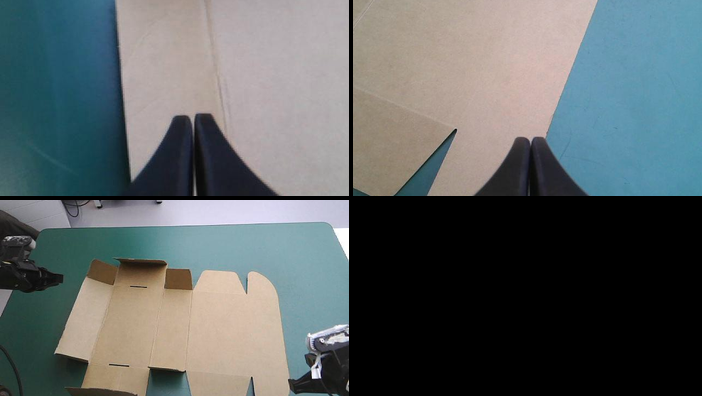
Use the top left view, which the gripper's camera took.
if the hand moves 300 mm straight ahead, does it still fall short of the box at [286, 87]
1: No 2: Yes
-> 1: No
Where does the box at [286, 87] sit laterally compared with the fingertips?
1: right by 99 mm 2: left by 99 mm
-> 1: right by 99 mm
